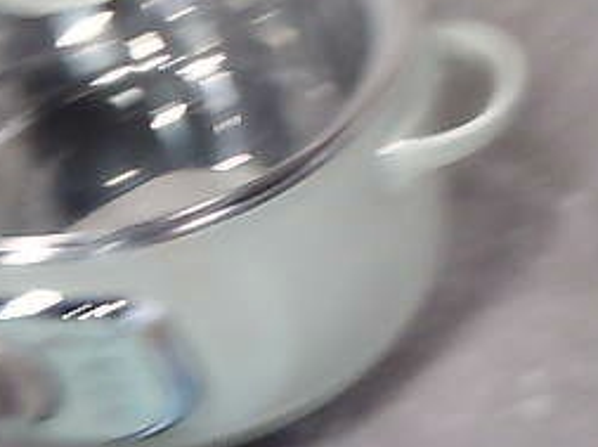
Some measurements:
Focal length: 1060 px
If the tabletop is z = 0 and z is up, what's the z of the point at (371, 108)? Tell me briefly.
The point at (371, 108) is 13.1 cm above the tabletop.

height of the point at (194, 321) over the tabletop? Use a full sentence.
Measured up from the tabletop, the point at (194, 321) is at 9.6 cm.

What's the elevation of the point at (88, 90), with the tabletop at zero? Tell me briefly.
The point at (88, 90) is 5.8 cm above the tabletop.

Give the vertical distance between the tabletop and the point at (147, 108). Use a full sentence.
Measured up from the tabletop, the point at (147, 108) is at 4.5 cm.

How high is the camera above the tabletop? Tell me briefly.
The lens's height over the tabletop is 35.6 cm.

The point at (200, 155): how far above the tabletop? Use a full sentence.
Relative to the tabletop, the height of the point at (200, 155) is 2.5 cm.

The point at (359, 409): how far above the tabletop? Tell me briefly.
The point at (359, 409) is 0.0 cm above the tabletop.

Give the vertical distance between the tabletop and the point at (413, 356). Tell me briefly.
The point at (413, 356) is 0.0 cm above the tabletop.

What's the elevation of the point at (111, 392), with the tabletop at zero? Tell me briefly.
The point at (111, 392) is 7.7 cm above the tabletop.

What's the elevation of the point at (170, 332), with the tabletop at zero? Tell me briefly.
The point at (170, 332) is 9.6 cm above the tabletop.

